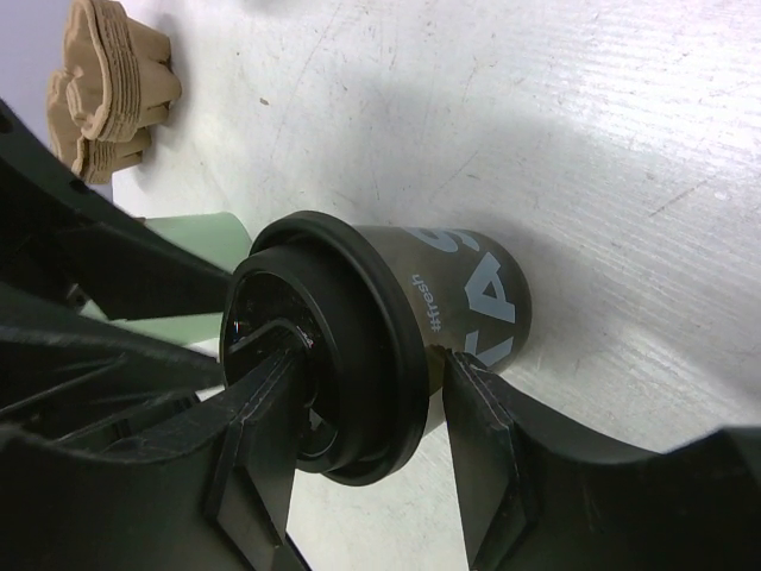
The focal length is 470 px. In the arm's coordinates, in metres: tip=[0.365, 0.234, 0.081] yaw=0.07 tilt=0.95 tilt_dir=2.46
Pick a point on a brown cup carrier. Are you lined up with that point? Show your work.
Brown cup carrier: pixel (114, 89)
Going straight down, the gripper lands at: (507, 291)
Gap right in the picture ≈ -0.338 m
Gap up in the picture ≈ 0.105 m
Picture right, in the arm's axes = (cos(yaw), sin(yaw)) = (cos(0.07), sin(0.07)) = (0.998, 0.070)
Picture up, in the arm's axes = (-sin(yaw), cos(yaw)) = (-0.070, 0.998)
Move = gap right × picture right + gap up × picture up = -0.338 × (0.998, 0.070) + 0.105 × (-0.070, 0.998) = (-0.345, 0.081) m
New position = tip + move = (0.365, 0.234) + (-0.345, 0.081) = (0.020, 0.315) m
Length of the move = √((-0.345)² + 0.081²) = 0.354 m
Lined up (within 0.02 m)? 0.354 ≥ 0.02, so no
